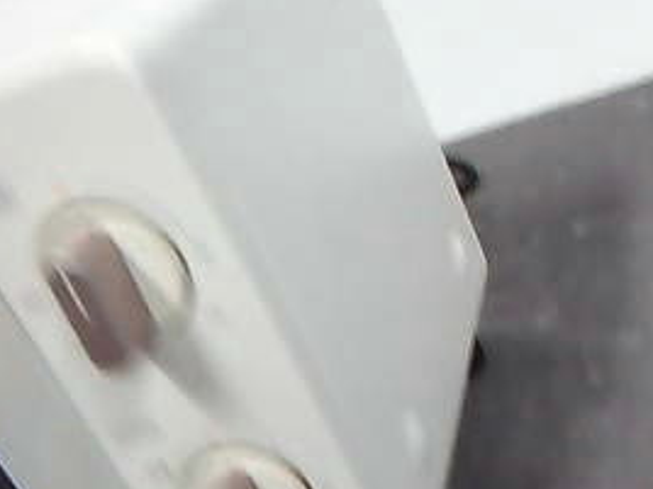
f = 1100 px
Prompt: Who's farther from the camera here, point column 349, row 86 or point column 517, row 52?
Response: point column 517, row 52

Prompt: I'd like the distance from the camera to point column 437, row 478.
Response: 0.35 m

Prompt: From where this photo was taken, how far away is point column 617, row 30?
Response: 0.69 m

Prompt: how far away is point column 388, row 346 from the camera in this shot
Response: 0.35 m

